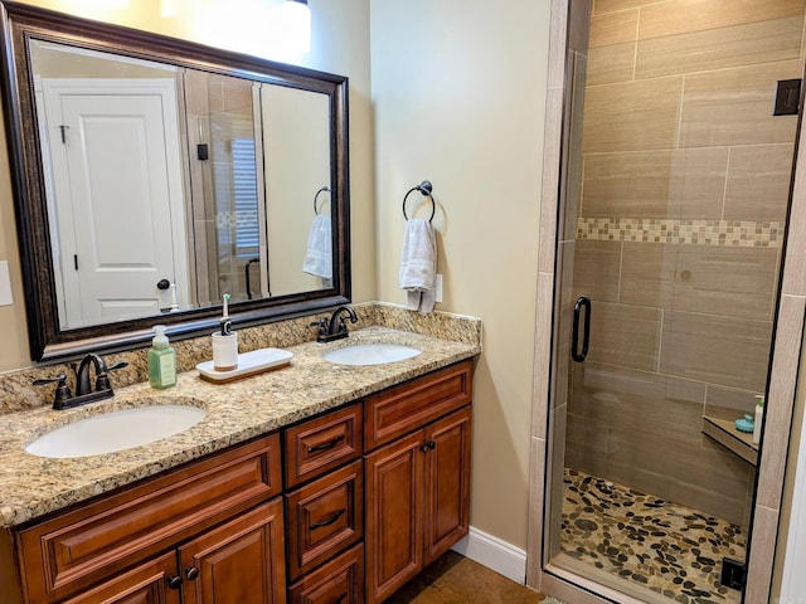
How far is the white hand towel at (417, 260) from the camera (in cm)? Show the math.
Endpoints: (419, 218), (416, 311)
True size ≈ 38.1 cm
Size in the image = sqrt((419 - 416)^2 + (311 - 218)^2) = 93 px
Focal length ≈ 560 px
Depth = focal length * true size / size in the image = 560 * 38.1 / 93 = 229.4 cm
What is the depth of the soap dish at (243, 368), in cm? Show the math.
Endpoints: (199, 376), (292, 354)
True size ≈ 32.6 cm
Size in the image = sqrt((292 - 199)^2 + (376 - 354)^2) = 96 px
Depth = focal length * true size / size in the image = 560 * 32.6 / 96 = 190.2 cm
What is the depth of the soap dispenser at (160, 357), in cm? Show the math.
Endpoints: (159, 325), (163, 389)
True size ≈ 19.6 cm
Size in the image = sqrt((163 - 159)^2 + (389 - 325)^2) = 64 px
Depth = focal length * true size / size in the image = 560 * 19.6 / 64 = 171.5 cm
